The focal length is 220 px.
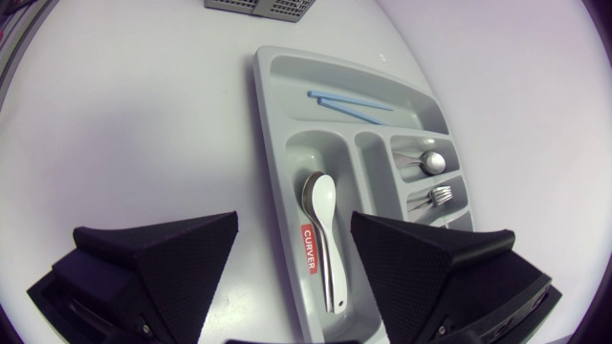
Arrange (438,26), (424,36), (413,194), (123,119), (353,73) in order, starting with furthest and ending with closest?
(424,36) > (438,26) > (413,194) > (353,73) > (123,119)

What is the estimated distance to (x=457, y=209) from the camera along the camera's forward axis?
0.282 meters

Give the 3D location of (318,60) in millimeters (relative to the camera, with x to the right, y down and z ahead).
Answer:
(22, -103, 206)

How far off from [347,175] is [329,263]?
0.079 m

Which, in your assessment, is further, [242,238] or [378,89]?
[378,89]

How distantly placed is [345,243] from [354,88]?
7.59 inches

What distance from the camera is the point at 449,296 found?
0.119ft

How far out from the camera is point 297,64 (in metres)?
0.204

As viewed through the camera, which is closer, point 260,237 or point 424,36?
point 260,237

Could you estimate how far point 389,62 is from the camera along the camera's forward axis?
419 mm

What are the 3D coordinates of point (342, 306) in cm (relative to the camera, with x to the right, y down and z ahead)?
(4.2, 13.6, 16.7)

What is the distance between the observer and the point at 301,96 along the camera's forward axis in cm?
22.9

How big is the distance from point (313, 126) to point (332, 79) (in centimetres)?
10.0

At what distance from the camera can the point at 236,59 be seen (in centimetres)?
20.2

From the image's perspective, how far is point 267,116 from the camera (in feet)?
0.521

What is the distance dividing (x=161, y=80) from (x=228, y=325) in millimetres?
205

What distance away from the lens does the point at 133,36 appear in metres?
0.144

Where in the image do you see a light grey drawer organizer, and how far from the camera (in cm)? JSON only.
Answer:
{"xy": [330, 71], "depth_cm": 22.4}
